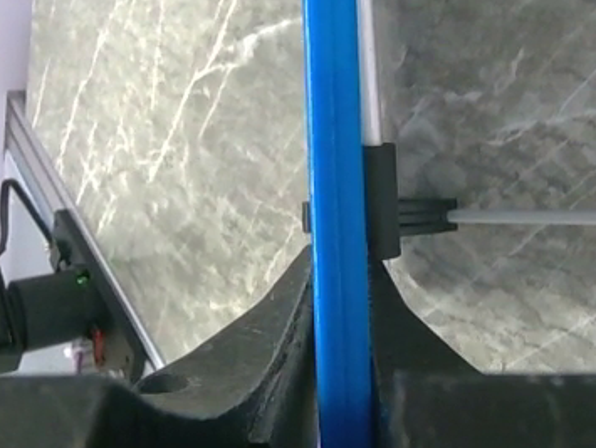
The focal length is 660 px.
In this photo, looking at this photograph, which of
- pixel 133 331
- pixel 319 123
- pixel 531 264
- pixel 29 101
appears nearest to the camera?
pixel 319 123

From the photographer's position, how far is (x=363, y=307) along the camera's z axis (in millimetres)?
70

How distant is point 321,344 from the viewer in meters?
0.071

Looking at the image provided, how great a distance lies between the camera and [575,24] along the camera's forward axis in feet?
0.671

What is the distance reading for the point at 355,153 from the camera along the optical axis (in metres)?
0.067

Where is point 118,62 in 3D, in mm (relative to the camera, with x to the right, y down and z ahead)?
(-138, -125, 518)

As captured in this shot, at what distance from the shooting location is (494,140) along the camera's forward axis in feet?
0.782

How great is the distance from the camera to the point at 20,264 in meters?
0.809

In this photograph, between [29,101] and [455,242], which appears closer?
[455,242]

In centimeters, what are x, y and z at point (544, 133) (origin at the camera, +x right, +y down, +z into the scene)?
(8.6, -3.1, 22.0)

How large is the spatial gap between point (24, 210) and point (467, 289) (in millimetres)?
647

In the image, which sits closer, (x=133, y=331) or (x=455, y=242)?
(x=455, y=242)

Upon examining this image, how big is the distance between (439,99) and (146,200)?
30.2 cm

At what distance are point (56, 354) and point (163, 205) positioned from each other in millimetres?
343

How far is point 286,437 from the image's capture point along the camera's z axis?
0.238ft

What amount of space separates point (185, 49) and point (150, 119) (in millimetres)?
76

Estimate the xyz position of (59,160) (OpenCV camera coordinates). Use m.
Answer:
(-0.233, -0.064, 0.672)

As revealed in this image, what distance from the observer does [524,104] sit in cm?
22.5

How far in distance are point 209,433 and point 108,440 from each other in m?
0.012

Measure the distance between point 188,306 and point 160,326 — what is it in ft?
0.185

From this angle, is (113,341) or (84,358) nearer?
(113,341)

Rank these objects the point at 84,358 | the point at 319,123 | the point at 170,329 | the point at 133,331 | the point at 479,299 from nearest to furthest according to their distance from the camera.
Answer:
the point at 319,123
the point at 479,299
the point at 170,329
the point at 133,331
the point at 84,358

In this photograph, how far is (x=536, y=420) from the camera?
3.2cm
